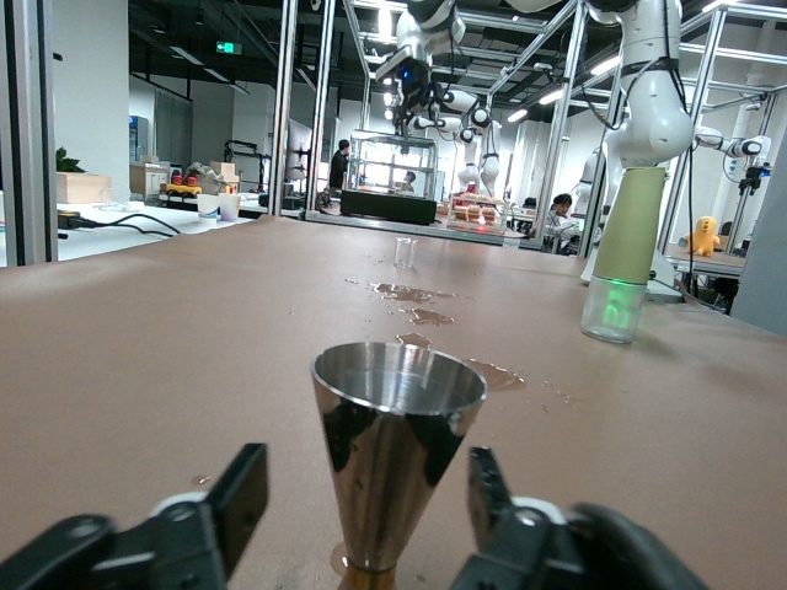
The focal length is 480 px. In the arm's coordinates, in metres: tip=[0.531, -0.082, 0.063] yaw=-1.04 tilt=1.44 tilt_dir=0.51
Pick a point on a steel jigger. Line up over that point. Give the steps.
Steel jigger: pixel (395, 462)
Where the gripper would land: (367, 480)
Error right in the image ≈ 0.008 m
Error up in the image ≈ -0.027 m, after correcting for the viewing angle (in raw pixels, the point is above the landing spot)
Image right, in the arm's axes = (cos(yaw), sin(yaw)) = (cos(-1.04), sin(-1.04)) = (0.506, -0.862)
Image up, in the arm's axes = (-sin(yaw), cos(yaw)) = (0.862, 0.506)
Move = error right × image right + error up × image up = 0.008 × (0.506, -0.862) + (-0.027) × (0.862, 0.506) = (-0.019, -0.021) m
Goal = tip + move = (0.531, -0.082) + (-0.019, -0.021) = (0.512, -0.103) m
Length of the move = √((-0.019)² + (-0.021)²) = 0.028 m
Already lined up (within 0.02 m)? 0.028 ≥ 0.02, so no
